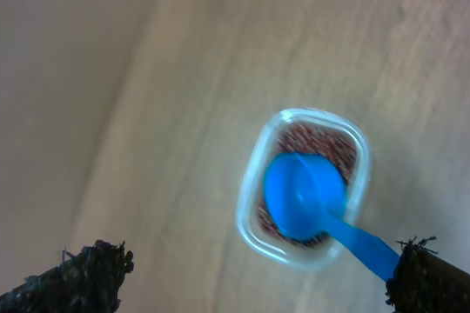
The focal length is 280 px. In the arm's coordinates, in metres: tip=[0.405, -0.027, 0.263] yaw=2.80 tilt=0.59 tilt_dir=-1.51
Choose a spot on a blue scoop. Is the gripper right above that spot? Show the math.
Blue scoop: at (305, 194)
Going straight down, the gripper lands at: (311, 211)
Offset right in the image ≈ -0.007 m
Offset up in the image ≈ 0.017 m
Image right, in the arm's axes = (cos(yaw), sin(yaw)) = (cos(2.80), sin(2.80)) = (-0.942, 0.335)
Image up, in the arm's axes = (-sin(yaw), cos(yaw)) = (-0.335, -0.942)
Move = offset right × image right + offset up × image up = -0.007 × (-0.942, 0.335) + 0.017 × (-0.335, -0.942) = (0.001, -0.018) m
Target = tip + move = (0.405, -0.027) + (0.001, -0.018) = (0.406, -0.045) m
Distance to move = √(0.001² + (-0.018)²) = 0.018 m
Lined up (within 0.02 m)? 0.018 < 0.02, so yes
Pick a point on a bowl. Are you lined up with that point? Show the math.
Bowl: at (309, 259)
Going straight down, the gripper lands at: (311, 211)
Offset right in the image ≈ -0.004 m
Offset up in the image ≈ -0.049 m
Image right, in the arm's axes = (cos(yaw), sin(yaw)) = (cos(2.80), sin(2.80)) = (-0.942, 0.335)
Image up, in the arm's axes = (-sin(yaw), cos(yaw)) = (-0.335, -0.942)
Move = offset right × image right + offset up × image up = -0.004 × (-0.942, 0.335) + (-0.049) × (-0.335, -0.942) = (0.020, 0.045) m
Target = tip + move = (0.405, -0.027) + (0.020, 0.045) = (0.425, 0.018) m
Distance to move = √(0.020² + 0.045²) = 0.049 m
Lined up (within 0.02 m)? 0.049 ≥ 0.02, so no
